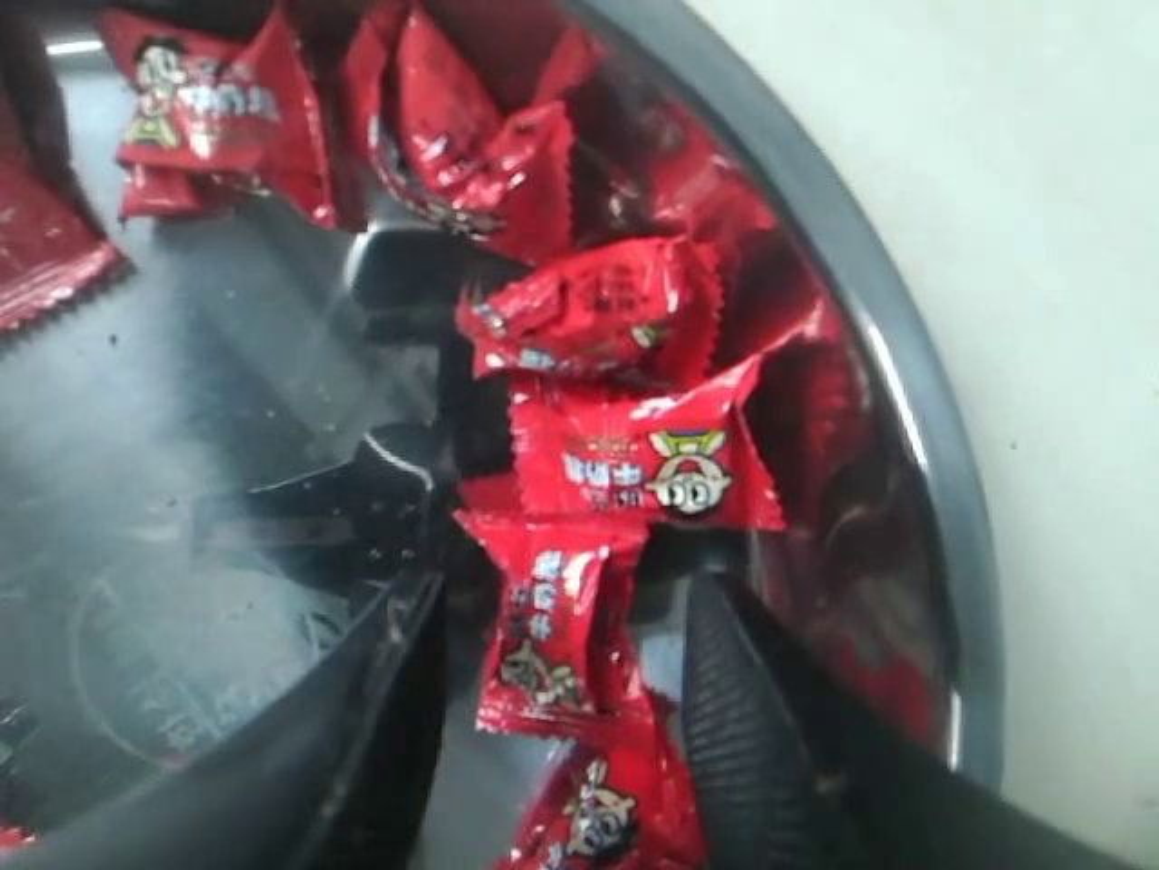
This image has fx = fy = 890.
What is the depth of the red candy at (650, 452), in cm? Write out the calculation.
True size ≈ 3.7 cm
Opposite edges: (517, 463), (751, 445)
Size in pixels = √((751 - 517)² + (463 - 445)²) = 235 px
Distance from the camera = focal length × true size / size in pixels = 890 × 3.7 / 235 = 14.0 cm
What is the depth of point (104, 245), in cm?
13.1
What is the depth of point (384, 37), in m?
0.12
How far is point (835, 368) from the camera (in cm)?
11.6
